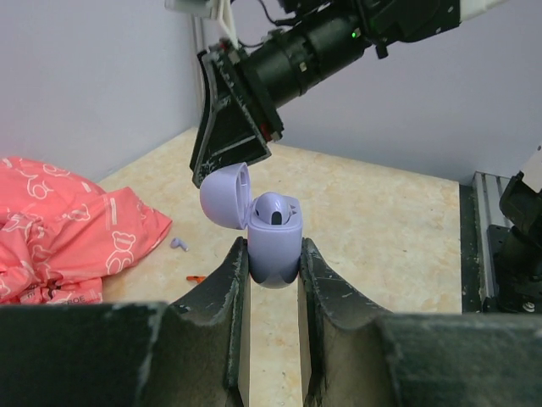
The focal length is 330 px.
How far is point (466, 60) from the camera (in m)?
0.65
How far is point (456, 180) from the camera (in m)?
0.78
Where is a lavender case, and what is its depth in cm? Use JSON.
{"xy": [272, 216], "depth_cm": 11.3}
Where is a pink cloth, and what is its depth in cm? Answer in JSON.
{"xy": [70, 233], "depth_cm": 44.8}
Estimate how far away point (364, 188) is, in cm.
69.3
